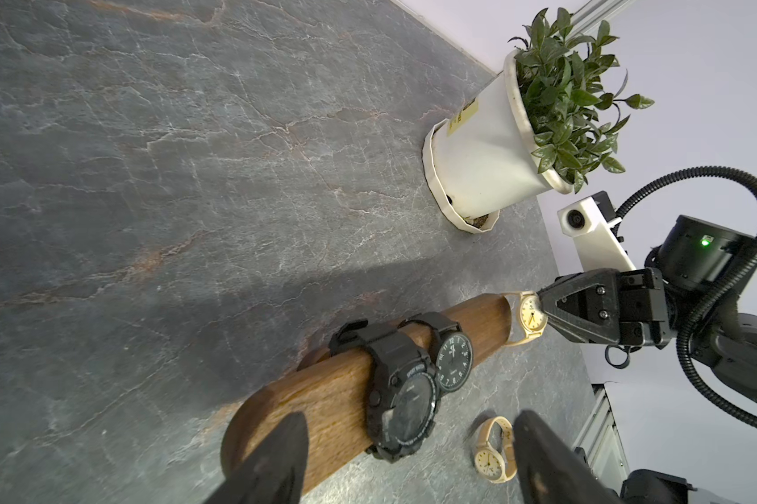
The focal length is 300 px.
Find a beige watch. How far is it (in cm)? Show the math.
Location: (530, 315)
Edges: (524, 291), (526, 342)
Apparent span = √((526 - 524)² + (342 - 291)²) = 51 px
True span ≈ 4.4 cm
Depth = focal length · true span / apparent span = 300 · 4.4 / 51 = 25.9 cm
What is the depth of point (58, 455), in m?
0.14
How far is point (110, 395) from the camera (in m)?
0.16
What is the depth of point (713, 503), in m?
0.33
